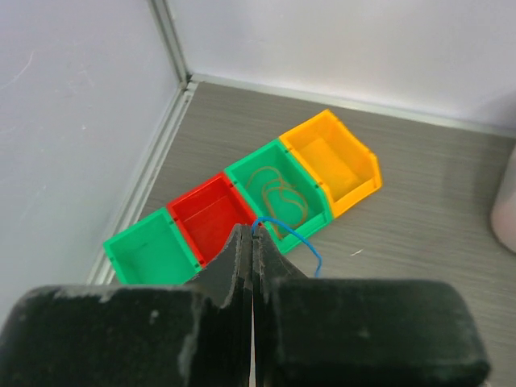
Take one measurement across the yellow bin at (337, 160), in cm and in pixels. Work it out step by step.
Actual size ≈ 18.2 cm
Edges: (308, 120), (363, 198)
Apparent size = √((363 - 308)² + (198 - 120)²) = 95 px
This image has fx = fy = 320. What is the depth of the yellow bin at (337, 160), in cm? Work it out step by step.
Depth = focal length × actual size / apparent size = 320 × 18.2 / 95 = 61.3 cm
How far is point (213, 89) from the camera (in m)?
0.76
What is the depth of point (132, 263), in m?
0.58
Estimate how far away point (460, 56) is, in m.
0.58
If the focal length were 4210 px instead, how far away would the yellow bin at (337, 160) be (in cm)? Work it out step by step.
Depth = focal length × actual size / apparent size = 4210 × 18.2 / 95 = 806.5 cm
